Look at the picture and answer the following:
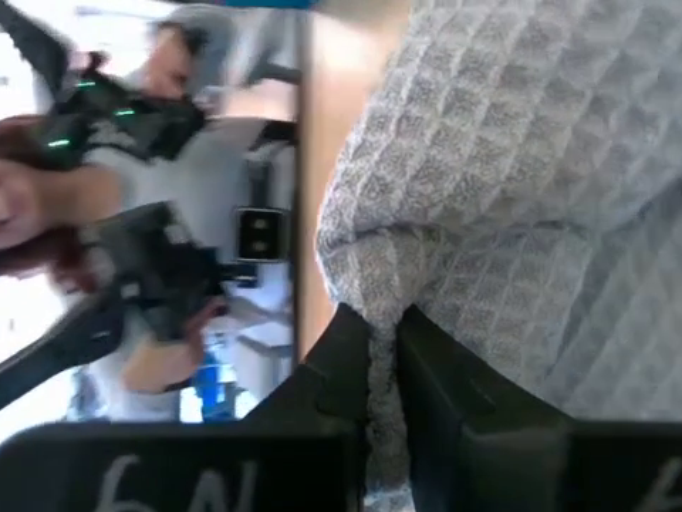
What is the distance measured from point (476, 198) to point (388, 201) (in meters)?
0.017

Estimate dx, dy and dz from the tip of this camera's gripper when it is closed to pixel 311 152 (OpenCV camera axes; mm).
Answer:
(-33, -99, 253)

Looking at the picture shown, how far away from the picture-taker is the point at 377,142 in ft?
0.308

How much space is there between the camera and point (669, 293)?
0.295 ft

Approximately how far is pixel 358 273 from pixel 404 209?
0.052 ft

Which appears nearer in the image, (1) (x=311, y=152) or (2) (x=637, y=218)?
(2) (x=637, y=218)

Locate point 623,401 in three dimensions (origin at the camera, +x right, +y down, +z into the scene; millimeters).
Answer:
(60, 31, 97)

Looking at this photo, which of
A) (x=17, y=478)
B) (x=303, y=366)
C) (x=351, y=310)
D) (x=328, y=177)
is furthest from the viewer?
(x=328, y=177)

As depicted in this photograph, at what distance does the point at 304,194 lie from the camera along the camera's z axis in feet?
1.251

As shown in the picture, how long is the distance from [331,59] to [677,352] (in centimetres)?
28.5

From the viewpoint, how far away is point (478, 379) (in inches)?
2.73

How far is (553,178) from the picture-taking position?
0.292 ft

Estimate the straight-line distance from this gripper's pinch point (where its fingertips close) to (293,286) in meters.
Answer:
0.296

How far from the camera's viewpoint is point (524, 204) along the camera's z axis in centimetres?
9.2

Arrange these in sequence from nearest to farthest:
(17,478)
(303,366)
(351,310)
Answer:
(17,478), (303,366), (351,310)

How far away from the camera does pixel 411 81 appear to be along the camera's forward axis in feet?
0.303

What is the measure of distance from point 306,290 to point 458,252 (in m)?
0.286

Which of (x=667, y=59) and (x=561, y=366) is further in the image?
(x=561, y=366)

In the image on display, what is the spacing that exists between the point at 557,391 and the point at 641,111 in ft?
0.203

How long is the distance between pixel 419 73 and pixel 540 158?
29 mm

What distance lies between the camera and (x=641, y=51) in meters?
0.079

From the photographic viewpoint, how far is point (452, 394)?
6.6 centimetres

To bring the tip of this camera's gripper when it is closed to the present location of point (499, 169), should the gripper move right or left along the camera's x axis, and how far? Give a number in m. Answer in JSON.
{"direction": "right", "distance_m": 0.020}

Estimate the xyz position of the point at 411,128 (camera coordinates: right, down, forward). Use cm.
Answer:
(1.4, -2.5, 9.1)

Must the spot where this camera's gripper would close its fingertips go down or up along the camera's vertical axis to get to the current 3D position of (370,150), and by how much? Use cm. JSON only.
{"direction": "up", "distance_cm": 4.0}

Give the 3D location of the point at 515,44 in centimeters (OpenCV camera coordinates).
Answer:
(3.2, -3.9, 8.5)

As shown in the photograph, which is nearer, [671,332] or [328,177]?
[671,332]
